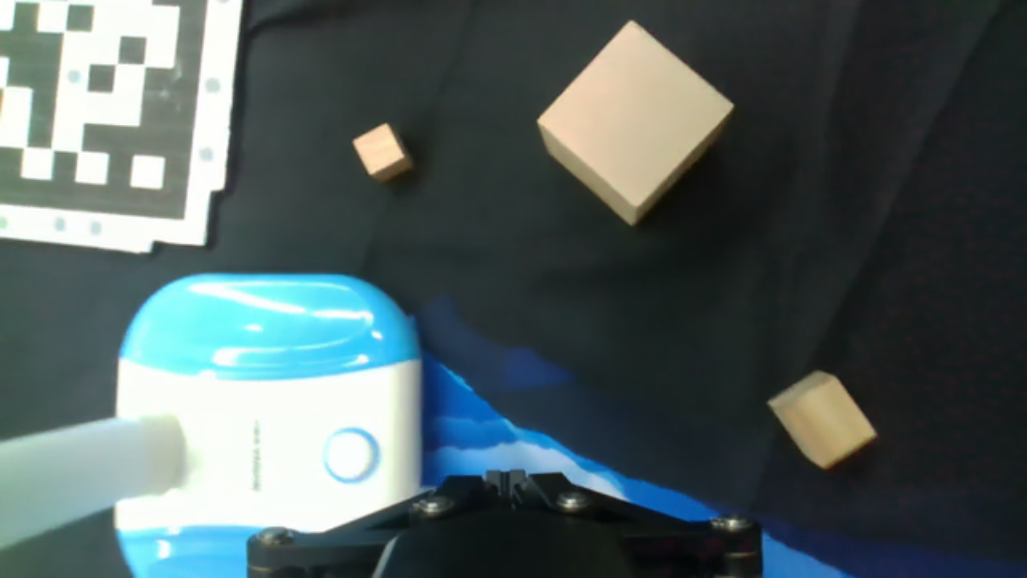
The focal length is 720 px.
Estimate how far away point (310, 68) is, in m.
0.40
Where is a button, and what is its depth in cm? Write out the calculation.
Location: (350, 447)
Opposite edges: (323, 455), (377, 455)
Apparent size = 377 - 323 = 54 px
Real size ≈ 2.6 cm
Depth = focal length * real size / apparent size = 720 * 2.6 / 54 = 34.7 cm
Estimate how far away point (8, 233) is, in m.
0.41
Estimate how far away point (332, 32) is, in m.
0.40
